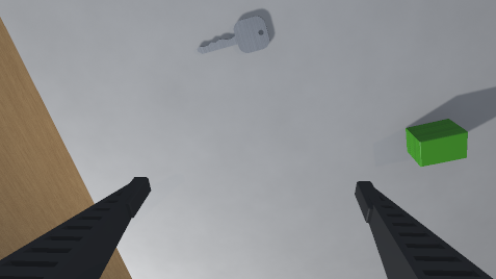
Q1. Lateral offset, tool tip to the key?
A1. 14 mm left.

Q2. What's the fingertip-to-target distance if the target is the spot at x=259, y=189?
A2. 145 mm.

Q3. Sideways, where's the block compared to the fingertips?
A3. 148 mm right.

